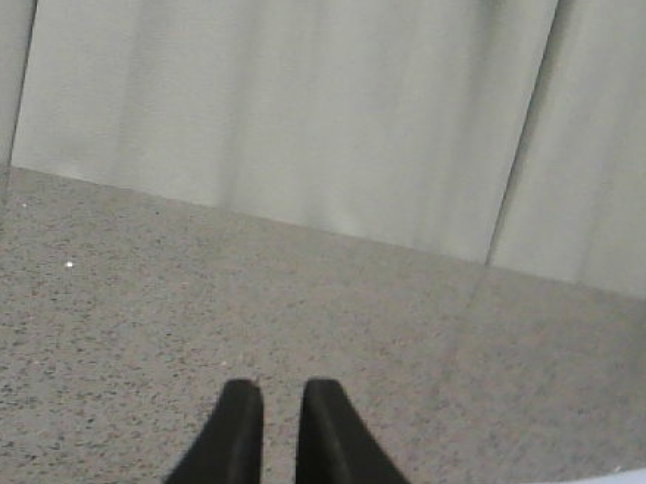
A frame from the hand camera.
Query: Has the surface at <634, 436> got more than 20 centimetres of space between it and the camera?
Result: yes
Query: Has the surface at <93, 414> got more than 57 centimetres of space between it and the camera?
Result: no
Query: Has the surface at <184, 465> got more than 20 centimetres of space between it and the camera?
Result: no
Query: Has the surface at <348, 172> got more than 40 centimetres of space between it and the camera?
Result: yes
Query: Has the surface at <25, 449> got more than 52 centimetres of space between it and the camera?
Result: no
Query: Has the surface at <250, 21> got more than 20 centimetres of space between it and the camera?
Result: yes
